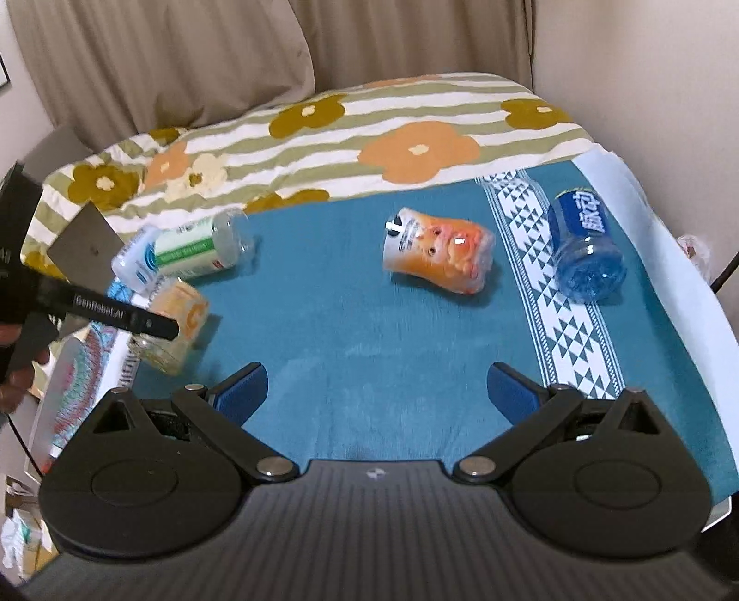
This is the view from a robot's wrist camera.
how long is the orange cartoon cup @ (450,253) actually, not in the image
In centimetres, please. 8.9 centimetres
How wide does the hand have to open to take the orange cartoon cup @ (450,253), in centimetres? 5.2 centimetres
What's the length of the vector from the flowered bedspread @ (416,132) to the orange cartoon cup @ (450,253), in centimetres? 69.3 centimetres
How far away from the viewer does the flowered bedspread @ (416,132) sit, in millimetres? 836 millimetres
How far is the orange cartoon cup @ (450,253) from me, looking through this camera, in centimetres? 25.8 centimetres
